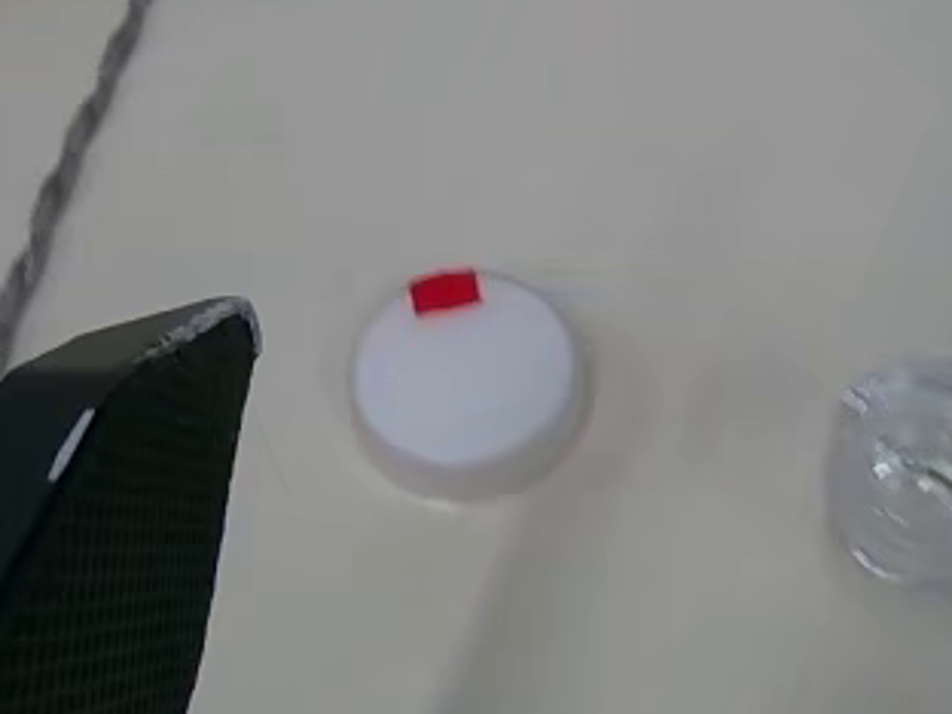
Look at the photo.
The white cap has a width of 0.039 metres.
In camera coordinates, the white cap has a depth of 0.193 metres.
